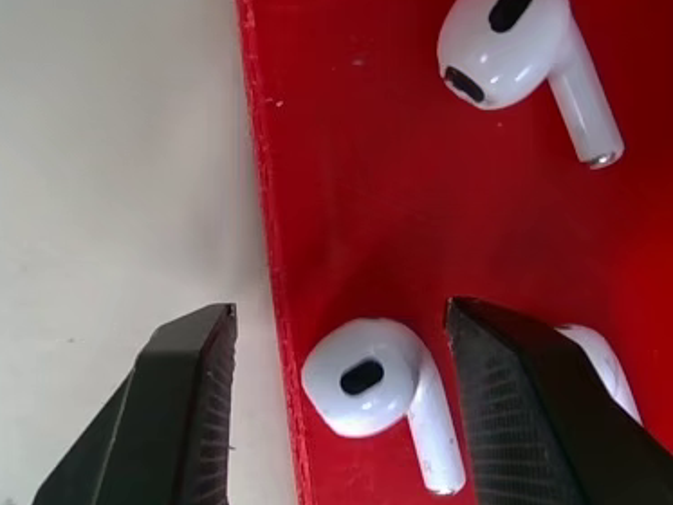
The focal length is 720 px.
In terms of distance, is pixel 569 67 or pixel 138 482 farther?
pixel 569 67

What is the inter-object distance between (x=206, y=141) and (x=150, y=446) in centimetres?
5.3

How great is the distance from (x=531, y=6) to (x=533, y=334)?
0.041m

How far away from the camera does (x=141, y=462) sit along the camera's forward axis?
6.3 centimetres

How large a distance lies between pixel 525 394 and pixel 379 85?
49 millimetres

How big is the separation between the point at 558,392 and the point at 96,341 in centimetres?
7.2

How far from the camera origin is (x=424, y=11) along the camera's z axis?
97mm

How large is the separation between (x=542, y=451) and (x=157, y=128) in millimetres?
69

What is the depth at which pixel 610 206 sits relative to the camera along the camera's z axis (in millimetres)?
113

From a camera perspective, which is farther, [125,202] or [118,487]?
[125,202]

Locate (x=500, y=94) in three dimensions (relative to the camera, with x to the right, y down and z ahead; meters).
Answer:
(0.021, -0.021, 0.094)

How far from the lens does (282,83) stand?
3.86 inches

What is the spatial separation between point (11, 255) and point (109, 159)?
0.021m

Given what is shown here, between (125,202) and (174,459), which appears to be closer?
(174,459)

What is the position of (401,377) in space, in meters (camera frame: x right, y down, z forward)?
(0.009, 0.018, 0.099)

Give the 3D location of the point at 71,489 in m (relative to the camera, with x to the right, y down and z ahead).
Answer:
(-0.024, 0.022, 0.064)

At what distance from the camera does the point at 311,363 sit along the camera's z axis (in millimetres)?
102

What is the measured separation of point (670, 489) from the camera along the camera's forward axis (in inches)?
2.40

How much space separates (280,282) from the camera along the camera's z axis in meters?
0.107

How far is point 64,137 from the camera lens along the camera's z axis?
102 millimetres

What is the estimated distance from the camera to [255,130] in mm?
101
